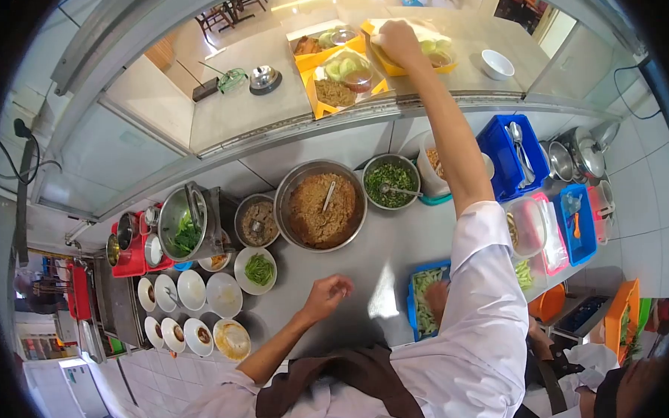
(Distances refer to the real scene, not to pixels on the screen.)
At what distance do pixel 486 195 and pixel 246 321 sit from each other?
804 millimetres

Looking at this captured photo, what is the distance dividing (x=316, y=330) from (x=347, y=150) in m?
0.622

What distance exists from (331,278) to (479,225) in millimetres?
341

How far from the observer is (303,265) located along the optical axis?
2.530 feet

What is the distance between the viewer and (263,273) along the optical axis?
2.355 feet

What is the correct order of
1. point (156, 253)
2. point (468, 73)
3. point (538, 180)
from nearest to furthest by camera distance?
point (468, 73), point (538, 180), point (156, 253)

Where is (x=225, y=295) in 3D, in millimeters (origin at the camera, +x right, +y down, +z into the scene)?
(-390, 304, 711)

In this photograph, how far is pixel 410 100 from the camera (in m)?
0.439

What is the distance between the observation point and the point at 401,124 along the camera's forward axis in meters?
0.662

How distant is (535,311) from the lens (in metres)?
0.978

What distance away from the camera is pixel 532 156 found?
49.7 cm

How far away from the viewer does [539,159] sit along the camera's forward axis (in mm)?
473

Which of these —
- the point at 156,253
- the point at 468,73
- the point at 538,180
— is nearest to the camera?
the point at 468,73

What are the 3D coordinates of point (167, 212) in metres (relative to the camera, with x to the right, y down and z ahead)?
(-0.532, 0.005, 0.589)

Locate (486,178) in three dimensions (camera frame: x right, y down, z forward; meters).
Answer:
(0.232, -0.049, 0.295)

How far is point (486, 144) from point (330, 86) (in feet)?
1.722

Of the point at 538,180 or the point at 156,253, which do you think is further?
the point at 156,253

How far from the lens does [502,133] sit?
51.1cm

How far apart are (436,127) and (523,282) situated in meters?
0.607

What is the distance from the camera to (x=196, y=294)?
0.762 m

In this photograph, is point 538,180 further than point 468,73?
Yes

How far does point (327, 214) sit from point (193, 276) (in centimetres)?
56.6
